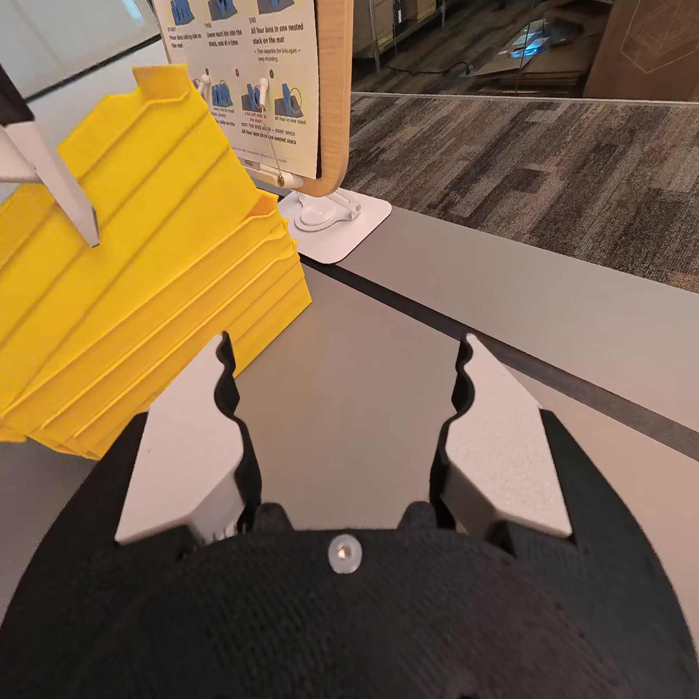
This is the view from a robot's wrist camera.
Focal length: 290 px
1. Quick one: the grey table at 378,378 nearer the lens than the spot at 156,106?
no
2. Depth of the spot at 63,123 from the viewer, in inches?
80.5
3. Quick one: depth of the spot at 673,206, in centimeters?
125.8
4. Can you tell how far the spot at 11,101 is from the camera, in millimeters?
148
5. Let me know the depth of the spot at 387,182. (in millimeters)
1859
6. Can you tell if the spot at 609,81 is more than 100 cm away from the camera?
yes
